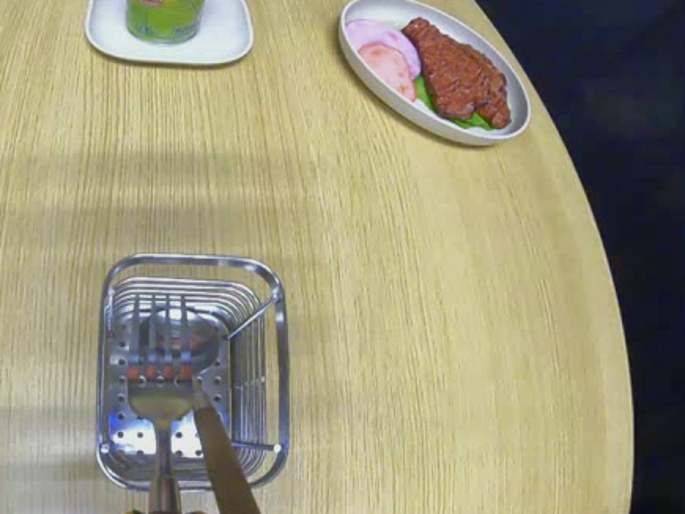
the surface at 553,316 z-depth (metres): 0.412
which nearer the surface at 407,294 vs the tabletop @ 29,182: tabletop @ 29,182
